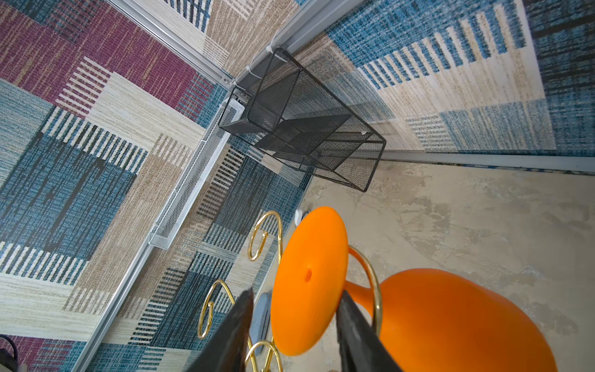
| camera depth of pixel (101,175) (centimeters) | 57.6 |
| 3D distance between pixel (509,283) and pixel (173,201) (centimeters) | 73.3 |
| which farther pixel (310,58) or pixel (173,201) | pixel (173,201) |
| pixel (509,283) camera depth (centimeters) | 29.6 |
